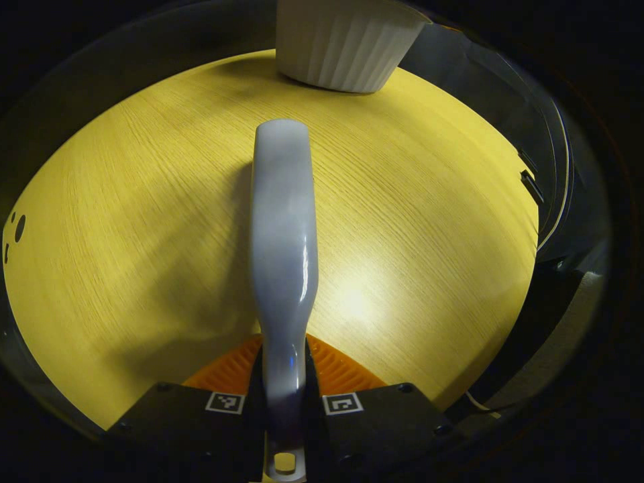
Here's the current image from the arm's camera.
the tabletop at 125,255 camera range (meters):
0.12
lens-to-broom handle at 284,255 distance (meters):
0.08
pixel 321,236 z-depth (meters):
0.16
pixel 212,351 depth (meters):
0.12
larger camera distance pixel 287,144 or pixel 341,272:
pixel 341,272
pixel 351,284 distance from viewpoint (meters):
0.16
pixel 388,312 z distance from camera (meters):
0.16
